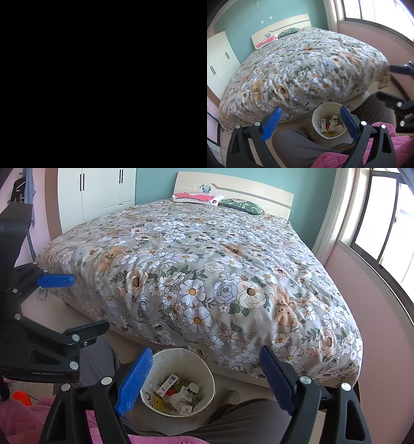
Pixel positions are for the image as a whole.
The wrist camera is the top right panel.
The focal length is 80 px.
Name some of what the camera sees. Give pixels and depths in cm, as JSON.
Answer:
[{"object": "floral quilt", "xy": [305, 62], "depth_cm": 43.7}, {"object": "dark label", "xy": [334, 119], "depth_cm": 58.5}, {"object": "white waste bin", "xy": [317, 116], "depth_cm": 54.8}]

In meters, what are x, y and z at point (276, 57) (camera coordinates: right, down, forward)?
(-0.328, -0.263, 0.655)

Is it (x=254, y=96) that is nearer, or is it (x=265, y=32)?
(x=254, y=96)

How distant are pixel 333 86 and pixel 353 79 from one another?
14.1cm

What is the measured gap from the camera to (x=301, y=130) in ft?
2.17

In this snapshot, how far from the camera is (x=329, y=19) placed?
1589 millimetres

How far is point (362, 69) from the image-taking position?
0.39 metres

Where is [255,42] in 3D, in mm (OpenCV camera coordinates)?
(-1669, -1279, 1655)

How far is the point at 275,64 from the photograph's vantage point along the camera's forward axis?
1.826 ft

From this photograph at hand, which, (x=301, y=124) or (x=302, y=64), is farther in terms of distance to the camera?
(x=301, y=124)

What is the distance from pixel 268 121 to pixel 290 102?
0.33 metres

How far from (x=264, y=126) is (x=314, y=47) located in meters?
0.65

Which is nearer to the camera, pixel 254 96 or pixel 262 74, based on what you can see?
pixel 254 96

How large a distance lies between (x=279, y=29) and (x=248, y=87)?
6.820 feet

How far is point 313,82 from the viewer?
1.263 feet

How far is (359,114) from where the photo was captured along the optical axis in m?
0.40

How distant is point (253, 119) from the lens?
0.41m

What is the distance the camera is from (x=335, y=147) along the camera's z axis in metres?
0.50
